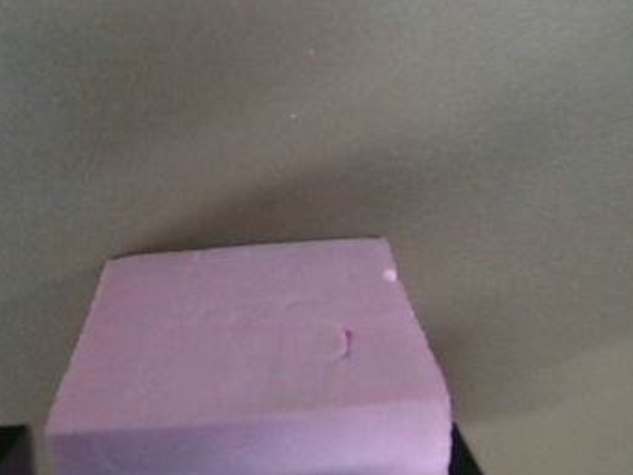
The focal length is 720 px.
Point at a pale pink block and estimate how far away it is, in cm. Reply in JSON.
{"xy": [253, 357], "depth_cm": 12.0}
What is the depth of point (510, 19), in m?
0.14
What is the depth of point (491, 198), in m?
0.16
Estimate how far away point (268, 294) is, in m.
0.14
